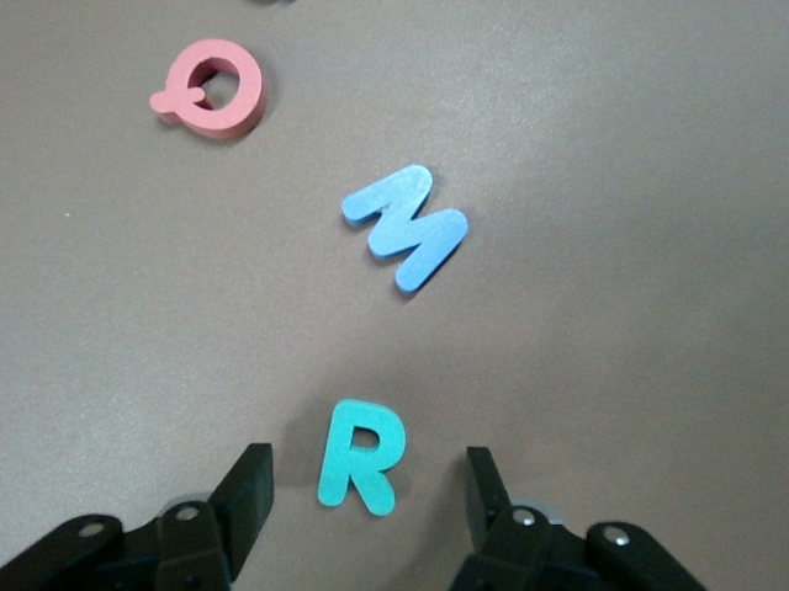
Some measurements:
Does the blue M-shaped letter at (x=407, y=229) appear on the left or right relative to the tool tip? right
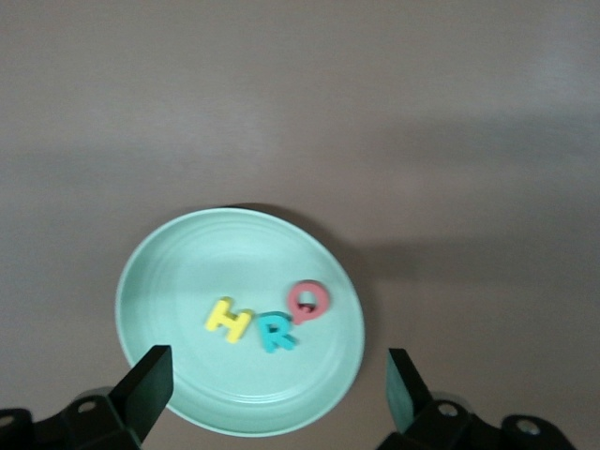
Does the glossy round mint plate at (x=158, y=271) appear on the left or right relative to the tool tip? left
